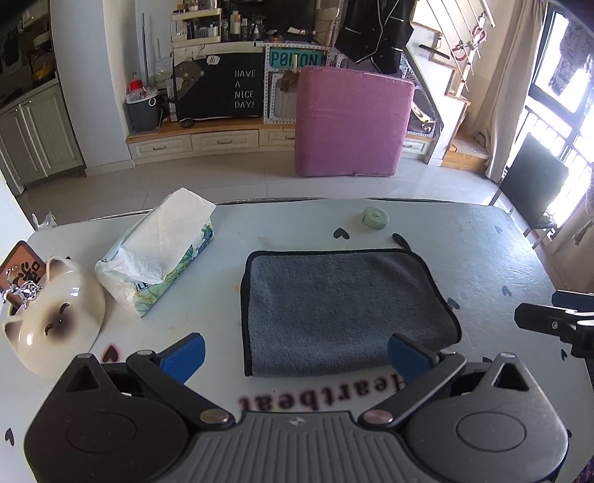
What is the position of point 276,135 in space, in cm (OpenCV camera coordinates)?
(-14.1, -97.3, 181.6)

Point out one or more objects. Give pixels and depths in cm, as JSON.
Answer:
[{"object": "soft tissue pack", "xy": [160, 256], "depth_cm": 34.3}, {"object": "white heart-patterned desk", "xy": [493, 253], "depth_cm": 49.3}]

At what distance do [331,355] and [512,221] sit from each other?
648 millimetres

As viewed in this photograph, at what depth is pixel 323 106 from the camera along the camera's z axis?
1.43 meters

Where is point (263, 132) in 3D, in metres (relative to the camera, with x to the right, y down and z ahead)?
(-0.229, -0.977, 1.783)

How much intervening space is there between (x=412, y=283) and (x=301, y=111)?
1.46 m

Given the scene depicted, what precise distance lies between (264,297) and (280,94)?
1681 millimetres

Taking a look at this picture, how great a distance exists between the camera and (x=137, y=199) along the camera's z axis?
5.119 feet

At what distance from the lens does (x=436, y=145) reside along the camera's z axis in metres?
2.00

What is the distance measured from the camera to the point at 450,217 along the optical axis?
0.54 m

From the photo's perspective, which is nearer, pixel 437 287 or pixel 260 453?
pixel 260 453

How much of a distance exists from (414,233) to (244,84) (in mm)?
1647

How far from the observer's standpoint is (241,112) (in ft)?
5.56

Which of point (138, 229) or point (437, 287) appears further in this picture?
point (437, 287)

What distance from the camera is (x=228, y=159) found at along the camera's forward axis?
1851 mm

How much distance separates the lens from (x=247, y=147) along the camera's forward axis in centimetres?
185.8

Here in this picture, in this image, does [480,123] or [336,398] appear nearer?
[336,398]

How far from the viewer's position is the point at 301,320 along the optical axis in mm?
360
